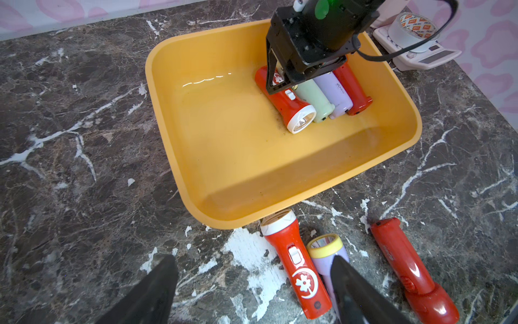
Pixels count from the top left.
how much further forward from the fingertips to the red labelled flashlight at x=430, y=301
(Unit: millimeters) Roughly 64 mm.
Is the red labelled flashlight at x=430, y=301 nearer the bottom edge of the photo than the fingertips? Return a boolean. True.
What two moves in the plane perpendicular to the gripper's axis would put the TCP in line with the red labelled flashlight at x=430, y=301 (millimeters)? Right 219 mm, down 160 mm.
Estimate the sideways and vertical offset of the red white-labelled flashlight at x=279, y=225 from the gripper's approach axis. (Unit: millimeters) Right 30 mm, down 73 mm.
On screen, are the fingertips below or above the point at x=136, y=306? Above.
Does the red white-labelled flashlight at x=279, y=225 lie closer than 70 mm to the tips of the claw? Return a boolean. False
